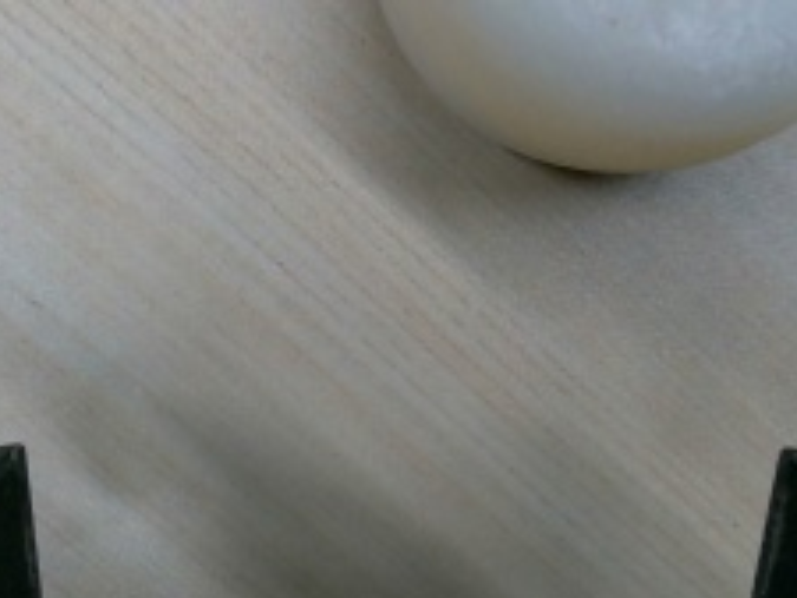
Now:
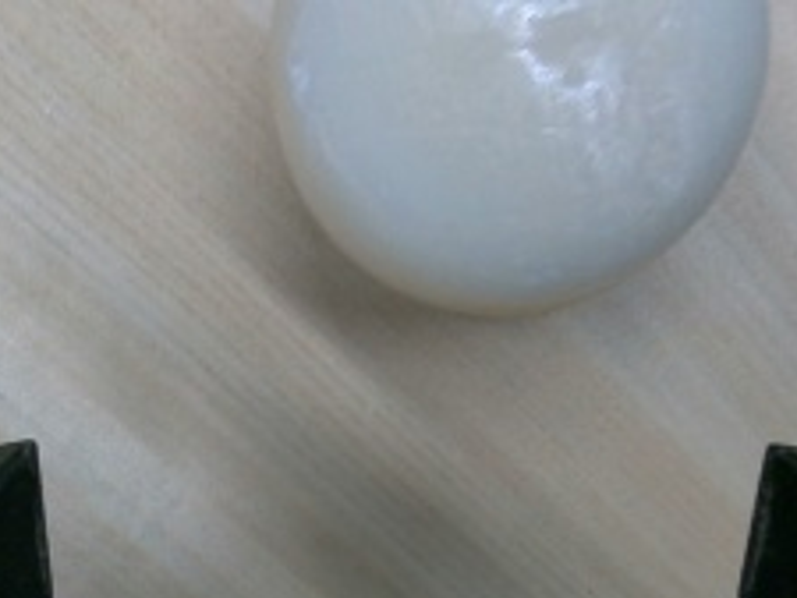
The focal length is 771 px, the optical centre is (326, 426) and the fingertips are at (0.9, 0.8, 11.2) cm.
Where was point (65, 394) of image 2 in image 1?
[113, 298]
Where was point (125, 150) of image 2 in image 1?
[178, 2]
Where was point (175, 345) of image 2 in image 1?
[240, 236]
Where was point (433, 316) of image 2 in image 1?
[548, 191]
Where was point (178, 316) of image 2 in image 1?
[244, 201]
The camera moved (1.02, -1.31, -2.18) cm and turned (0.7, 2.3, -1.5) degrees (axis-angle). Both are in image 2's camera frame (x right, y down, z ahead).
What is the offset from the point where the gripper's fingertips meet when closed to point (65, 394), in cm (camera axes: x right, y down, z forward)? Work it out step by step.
Match in image 1: (113, 298)
Lens distortion: small
With the camera's turn undone = (113, 298) rotated by (-0.7, -2.3, 1.5) degrees = (83, 300)
Parallax in y = 300 - 394 = -94 px
Pixels from centre = 300 - 426 = -126 px
Depth = (focal length * move down - pixels from centre * move ahead) / parallax = (771 * (-1.31) - (-126) * (-2.18)) / (-94) = (-1010.01 - 274.68) / (-94) = -1284.69 / (-94) = 13.7 cm
Right of the camera = (x - centre x) * depth / focal length = (65 - 326) * 13.7 / 771 = -4.6 cm
Down from the camera = (y - centre y) * depth / focal length = (394 - 426) * 13.7 / 771 = -0.6 cm
Offset = (right, down, depth) - fingertips = (-4.6, -0.6, 13.7) - (0.9, 0.8, 11.2) = (-5.5, -1.4, 2.5) cm
Would the fingertips close on that exact spot? no
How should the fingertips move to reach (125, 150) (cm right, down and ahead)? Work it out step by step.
Match in image 1: (178, 2)
Lens distortion: small
With the camera's turn undone = (178, 2) rotated by (-0.7, -2.3, 1.5) degrees = (158, 7)
Parallax in y = 7 - 150 = -143 px
Pixels from centre = 7 - 426 = -419 px
Depth = (focal length * move down - pixels from centre * move ahead) / parallax = (771 * (-1.31) - (-419) * (-2.18)) / (-143) = (-1010.01 - 913.42) / (-143) = -1923.43 / (-143) = 13.5 cm
Right of the camera = (x - centre x) * depth / focal length = (125 - 326) * 13.5 / 771 = -3.5 cm
Down from the camera = (y - centre y) * depth / focal length = (150 - 426) * 13.5 / 771 = -4.8 cm
Offset = (right, down, depth) - fingertips = (-3.5, -4.8, 13.5) - (0.9, 0.8, 11.2) = (-4.4, -5.6, 2.3) cm
Would the fingertips close on that exact spot? no
